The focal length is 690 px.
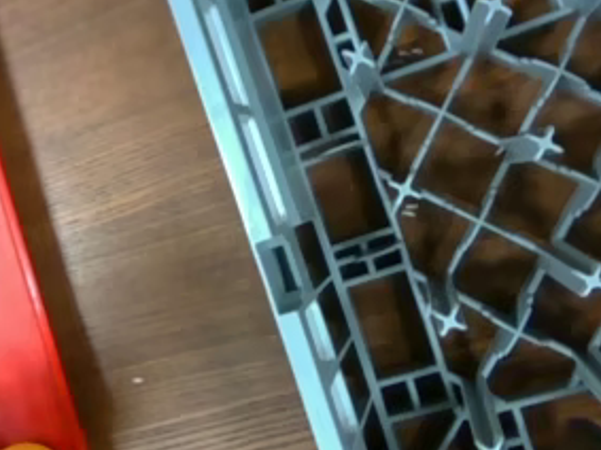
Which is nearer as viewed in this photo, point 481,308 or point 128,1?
point 481,308

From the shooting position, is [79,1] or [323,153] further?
[79,1]

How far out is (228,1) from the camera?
0.309 meters

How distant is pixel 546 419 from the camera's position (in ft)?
1.140

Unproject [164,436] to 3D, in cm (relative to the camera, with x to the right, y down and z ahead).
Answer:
(-7.8, 12.0, 39.1)

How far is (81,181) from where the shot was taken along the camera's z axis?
0.385 meters

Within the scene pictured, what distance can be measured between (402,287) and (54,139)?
21.1 cm

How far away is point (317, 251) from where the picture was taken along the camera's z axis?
1.141ft

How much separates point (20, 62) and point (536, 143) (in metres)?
0.283

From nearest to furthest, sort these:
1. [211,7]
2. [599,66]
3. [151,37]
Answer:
[211,7], [599,66], [151,37]

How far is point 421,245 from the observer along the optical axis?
34.6cm

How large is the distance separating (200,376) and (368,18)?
211mm

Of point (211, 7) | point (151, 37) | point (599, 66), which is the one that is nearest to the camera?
point (211, 7)

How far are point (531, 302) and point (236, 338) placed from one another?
0.498 feet

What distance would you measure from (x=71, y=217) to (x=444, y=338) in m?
0.215

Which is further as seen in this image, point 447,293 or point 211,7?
point 447,293

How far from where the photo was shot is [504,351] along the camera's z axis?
335 millimetres

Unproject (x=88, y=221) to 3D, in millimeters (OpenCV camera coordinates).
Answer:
(-122, -2, 387)

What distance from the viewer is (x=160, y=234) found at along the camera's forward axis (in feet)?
1.246

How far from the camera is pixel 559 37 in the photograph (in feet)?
1.070

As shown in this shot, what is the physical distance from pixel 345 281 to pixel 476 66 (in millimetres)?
121

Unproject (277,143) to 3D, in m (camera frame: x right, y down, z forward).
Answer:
(-0.011, -0.037, 0.313)

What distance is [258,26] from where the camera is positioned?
1.140 feet
